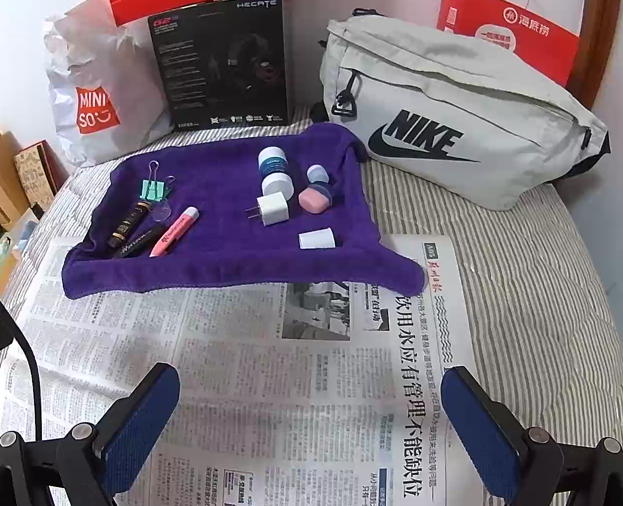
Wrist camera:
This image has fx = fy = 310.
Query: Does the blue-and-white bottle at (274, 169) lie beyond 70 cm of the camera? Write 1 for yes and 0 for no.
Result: 0
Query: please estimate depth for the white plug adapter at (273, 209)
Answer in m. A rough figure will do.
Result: Relative to the camera, the white plug adapter at (273, 209) sits at a depth of 0.32 m.
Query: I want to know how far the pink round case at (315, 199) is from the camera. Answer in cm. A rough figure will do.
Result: The distance from the camera to the pink round case at (315, 199) is 34 cm.
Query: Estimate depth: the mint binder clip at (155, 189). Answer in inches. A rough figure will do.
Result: The mint binder clip at (155, 189) lies at roughly 15 in from the camera.
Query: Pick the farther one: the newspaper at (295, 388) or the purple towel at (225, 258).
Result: Of the newspaper at (295, 388) and the purple towel at (225, 258), the one farther from the camera is the purple towel.
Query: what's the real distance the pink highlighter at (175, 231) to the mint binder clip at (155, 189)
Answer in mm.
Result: From the pink highlighter at (175, 231) to the mint binder clip at (155, 189) it is 95 mm.
